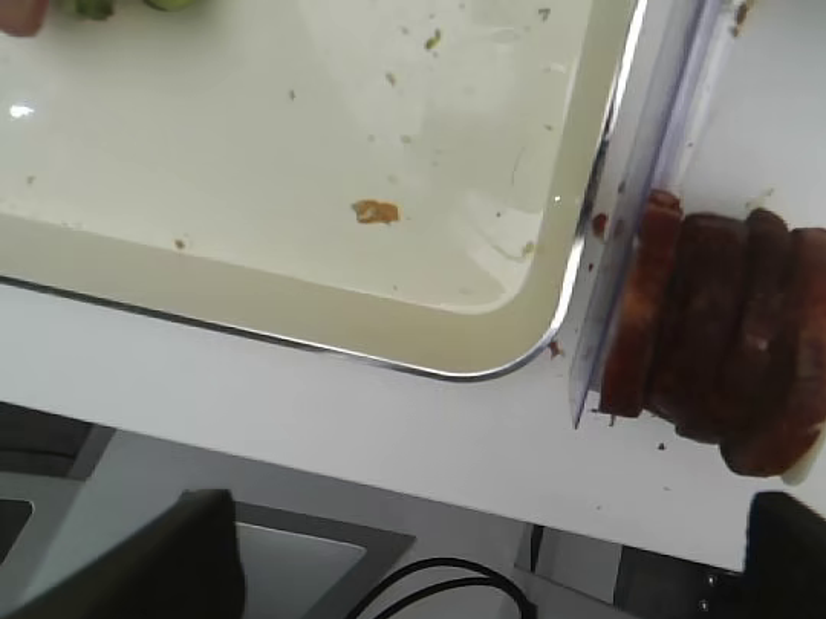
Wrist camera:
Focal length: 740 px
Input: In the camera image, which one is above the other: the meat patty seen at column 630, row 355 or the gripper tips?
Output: the meat patty seen at column 630, row 355
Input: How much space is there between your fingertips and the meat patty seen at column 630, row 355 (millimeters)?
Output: ~58 mm
